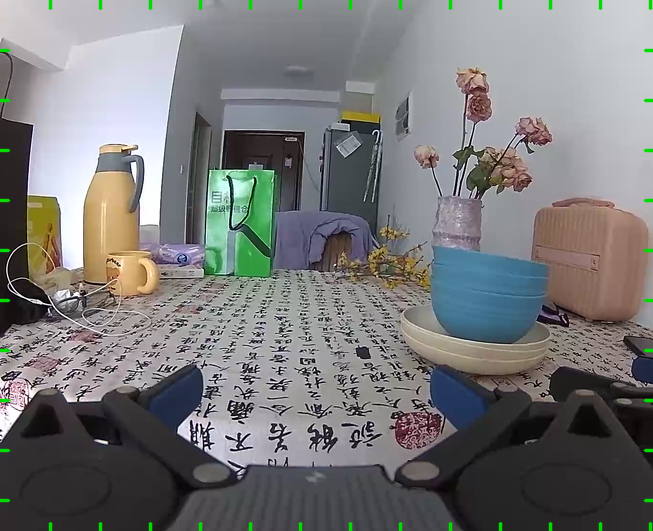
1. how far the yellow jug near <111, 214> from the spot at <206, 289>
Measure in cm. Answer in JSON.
{"result_cm": 26}
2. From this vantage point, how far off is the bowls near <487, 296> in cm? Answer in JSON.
{"result_cm": 33}
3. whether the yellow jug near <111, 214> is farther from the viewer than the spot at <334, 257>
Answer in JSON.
{"result": false}
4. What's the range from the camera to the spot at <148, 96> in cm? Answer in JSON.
{"result_cm": 263}
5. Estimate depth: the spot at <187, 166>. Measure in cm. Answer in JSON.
{"result_cm": 346}
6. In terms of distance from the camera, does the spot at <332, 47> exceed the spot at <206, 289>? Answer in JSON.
{"result": true}
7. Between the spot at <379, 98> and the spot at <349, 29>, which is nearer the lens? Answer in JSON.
{"result": "spot at <349, 29>"}
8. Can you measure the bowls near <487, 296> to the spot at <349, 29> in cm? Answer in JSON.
{"result_cm": 323}
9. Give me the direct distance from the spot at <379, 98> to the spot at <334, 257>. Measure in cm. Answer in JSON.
{"result_cm": 267}
